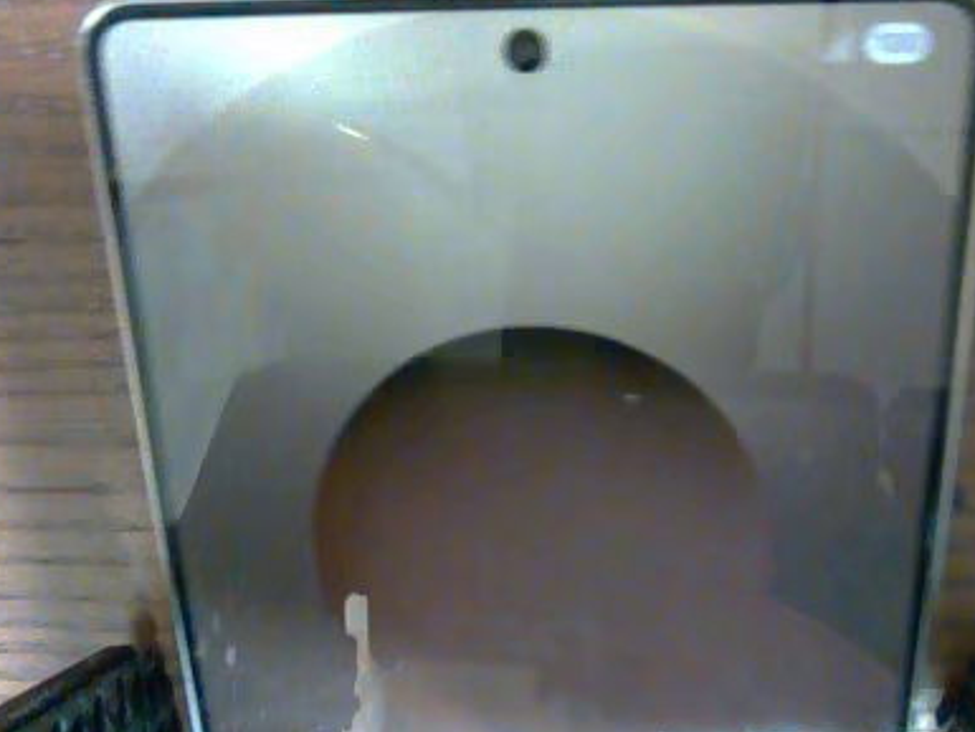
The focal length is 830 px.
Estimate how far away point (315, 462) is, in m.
0.080
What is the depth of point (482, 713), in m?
0.090
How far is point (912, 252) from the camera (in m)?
0.073
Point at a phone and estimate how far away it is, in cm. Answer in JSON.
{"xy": [543, 229], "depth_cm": 7.3}
